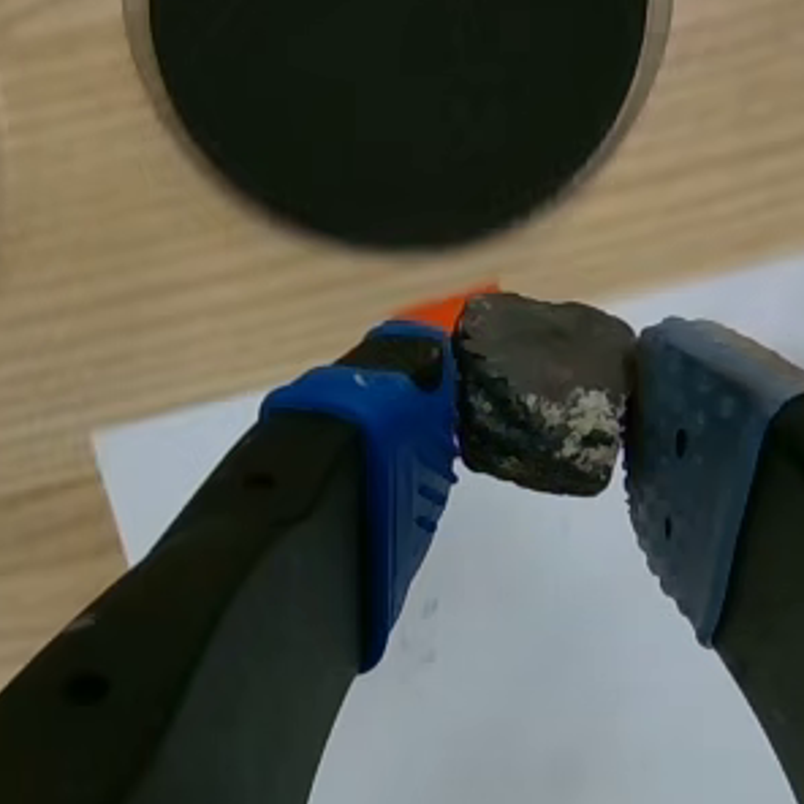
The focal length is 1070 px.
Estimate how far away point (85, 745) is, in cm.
7.2
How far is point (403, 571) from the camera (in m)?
0.129
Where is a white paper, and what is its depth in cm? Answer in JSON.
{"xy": [661, 794], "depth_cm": 20.1}
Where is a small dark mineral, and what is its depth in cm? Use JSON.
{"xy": [544, 395], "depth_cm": 13.6}
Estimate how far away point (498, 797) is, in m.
0.200
